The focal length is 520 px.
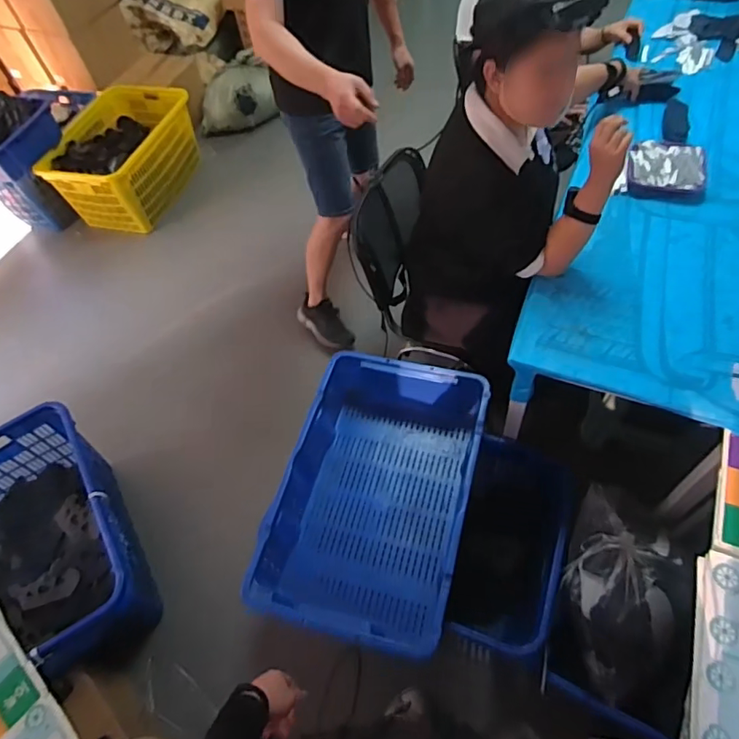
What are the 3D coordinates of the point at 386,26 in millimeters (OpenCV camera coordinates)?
(58, -1168, 1763)

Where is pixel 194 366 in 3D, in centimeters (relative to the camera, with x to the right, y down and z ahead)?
(-74.7, -1.4, 221.5)

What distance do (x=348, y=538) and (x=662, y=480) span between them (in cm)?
98.4

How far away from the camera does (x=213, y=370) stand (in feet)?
7.291

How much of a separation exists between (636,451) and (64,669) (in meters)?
1.784

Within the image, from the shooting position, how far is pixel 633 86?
1568 millimetres

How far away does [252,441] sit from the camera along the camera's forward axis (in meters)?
2.165

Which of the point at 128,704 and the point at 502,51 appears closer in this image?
the point at 502,51

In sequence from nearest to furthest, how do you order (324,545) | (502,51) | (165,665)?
1. (502,51)
2. (324,545)
3. (165,665)

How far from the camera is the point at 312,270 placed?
1977 millimetres

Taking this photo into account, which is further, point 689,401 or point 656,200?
point 656,200

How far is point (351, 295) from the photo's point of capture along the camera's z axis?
2.074 m

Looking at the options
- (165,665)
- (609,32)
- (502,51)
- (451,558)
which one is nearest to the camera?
(502,51)

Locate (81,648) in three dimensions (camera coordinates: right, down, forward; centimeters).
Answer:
(-78.9, 76.5, 142.0)

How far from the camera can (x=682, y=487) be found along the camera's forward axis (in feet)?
4.109

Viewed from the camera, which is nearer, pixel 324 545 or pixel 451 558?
pixel 451 558

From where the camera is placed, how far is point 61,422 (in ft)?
5.574

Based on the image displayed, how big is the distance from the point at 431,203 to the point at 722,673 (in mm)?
1167

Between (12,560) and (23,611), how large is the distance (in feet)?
0.574

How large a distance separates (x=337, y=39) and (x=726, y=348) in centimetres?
128.1

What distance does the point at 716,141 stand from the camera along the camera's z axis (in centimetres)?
148.9

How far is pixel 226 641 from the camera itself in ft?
5.664

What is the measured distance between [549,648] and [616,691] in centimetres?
16.4
